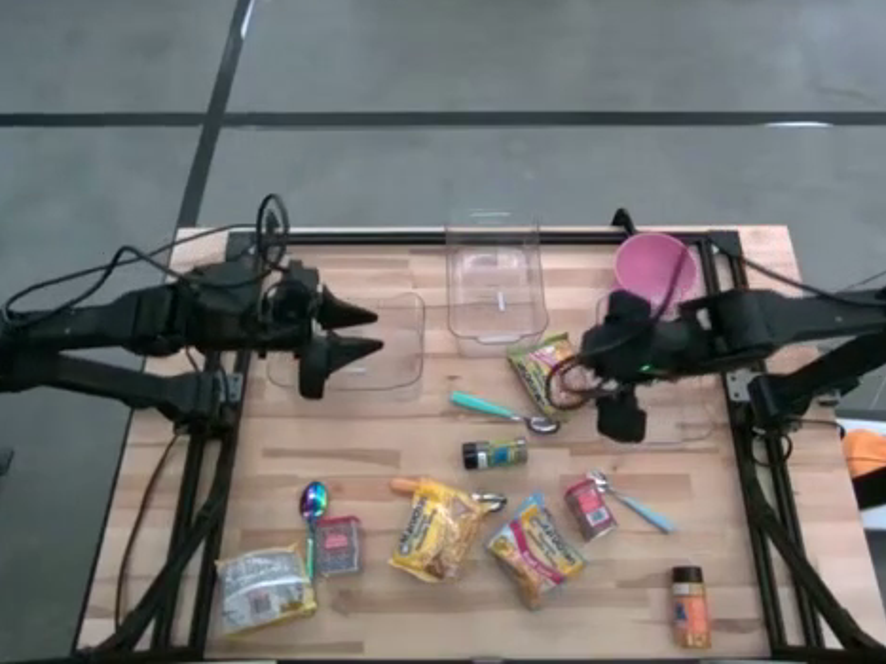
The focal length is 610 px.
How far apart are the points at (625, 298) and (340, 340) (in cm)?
35.6
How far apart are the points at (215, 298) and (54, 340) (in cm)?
22.5
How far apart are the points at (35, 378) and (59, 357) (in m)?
0.042
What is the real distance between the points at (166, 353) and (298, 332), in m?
0.144
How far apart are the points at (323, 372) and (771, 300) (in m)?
0.475
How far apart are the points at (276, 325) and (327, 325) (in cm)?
9.8
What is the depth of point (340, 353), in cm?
71.4
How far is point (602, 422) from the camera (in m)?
0.720
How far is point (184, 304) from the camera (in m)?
0.628
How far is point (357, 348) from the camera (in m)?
0.716
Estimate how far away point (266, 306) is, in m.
0.701
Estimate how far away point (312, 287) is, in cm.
67.1
